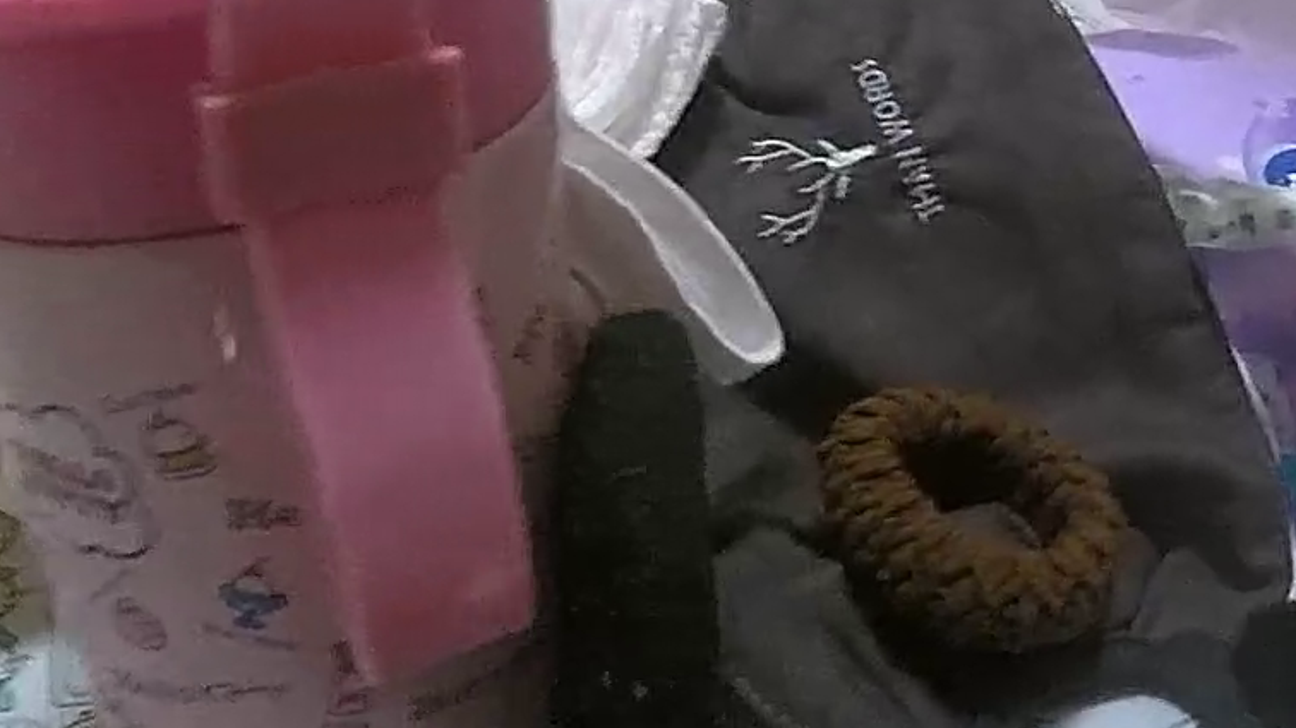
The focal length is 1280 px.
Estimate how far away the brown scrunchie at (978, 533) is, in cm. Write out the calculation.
Real size ~ 4.7 cm
Opposite edges: (821, 486), (1116, 557)
Size in the image = sqrt((1116 - 821)**2 + (557 - 486)**2) = 303 px
Distance from the camera = focal length * real size / size in the image = 1280 * 4.7 / 303 = 19.9 cm
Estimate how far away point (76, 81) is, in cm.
10.9
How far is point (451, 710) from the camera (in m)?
0.173
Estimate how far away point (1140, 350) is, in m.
0.221
